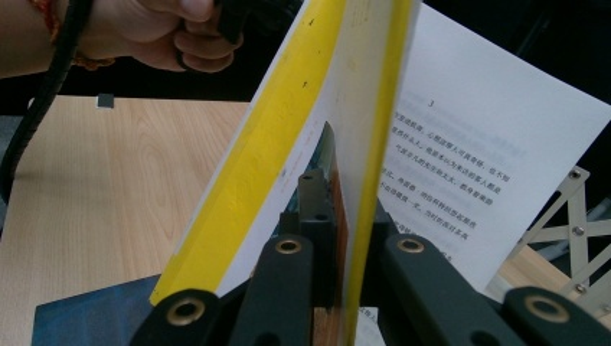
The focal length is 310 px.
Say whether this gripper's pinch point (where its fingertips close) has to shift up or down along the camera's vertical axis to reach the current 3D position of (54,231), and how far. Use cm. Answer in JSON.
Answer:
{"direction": "down", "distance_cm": 4.3}

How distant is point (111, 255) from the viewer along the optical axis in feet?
0.902

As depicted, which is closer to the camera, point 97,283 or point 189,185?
point 97,283

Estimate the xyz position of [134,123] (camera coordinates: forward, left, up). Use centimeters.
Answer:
(44.9, 24.5, 7.3)

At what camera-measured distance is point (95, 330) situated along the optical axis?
0.180 m

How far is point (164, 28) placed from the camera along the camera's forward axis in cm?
21.5

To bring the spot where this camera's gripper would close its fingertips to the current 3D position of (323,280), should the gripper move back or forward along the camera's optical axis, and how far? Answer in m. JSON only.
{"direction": "back", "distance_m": 0.035}

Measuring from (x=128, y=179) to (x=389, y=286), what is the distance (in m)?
0.362

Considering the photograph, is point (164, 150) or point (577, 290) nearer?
point (577, 290)

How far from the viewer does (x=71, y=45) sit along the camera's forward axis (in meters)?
0.229

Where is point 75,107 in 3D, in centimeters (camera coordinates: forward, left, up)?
(44.1, 32.5, 9.5)

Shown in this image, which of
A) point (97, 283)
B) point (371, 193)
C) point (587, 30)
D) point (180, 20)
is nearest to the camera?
point (371, 193)

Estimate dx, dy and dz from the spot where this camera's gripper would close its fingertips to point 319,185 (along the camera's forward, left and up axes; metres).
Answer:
(-0.014, 0.004, 0.005)

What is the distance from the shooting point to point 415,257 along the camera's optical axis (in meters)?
0.068

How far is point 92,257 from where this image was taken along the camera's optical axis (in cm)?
26.8

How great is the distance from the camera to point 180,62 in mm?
244

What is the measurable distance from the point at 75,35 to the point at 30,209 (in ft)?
0.563

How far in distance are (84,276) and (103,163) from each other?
15.7 centimetres

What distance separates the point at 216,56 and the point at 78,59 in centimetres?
12.2

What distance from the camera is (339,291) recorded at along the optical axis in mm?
74

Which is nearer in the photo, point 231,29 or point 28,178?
point 231,29

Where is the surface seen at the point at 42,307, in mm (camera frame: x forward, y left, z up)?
(185, 156, -80)

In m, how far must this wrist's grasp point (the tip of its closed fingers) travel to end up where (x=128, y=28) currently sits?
0.200

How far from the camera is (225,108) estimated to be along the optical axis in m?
0.565

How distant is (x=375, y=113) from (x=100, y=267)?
0.291m

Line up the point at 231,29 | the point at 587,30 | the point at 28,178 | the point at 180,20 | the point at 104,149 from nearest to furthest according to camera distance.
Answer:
1. the point at 231,29
2. the point at 180,20
3. the point at 28,178
4. the point at 104,149
5. the point at 587,30

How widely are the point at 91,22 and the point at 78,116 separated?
0.257 metres
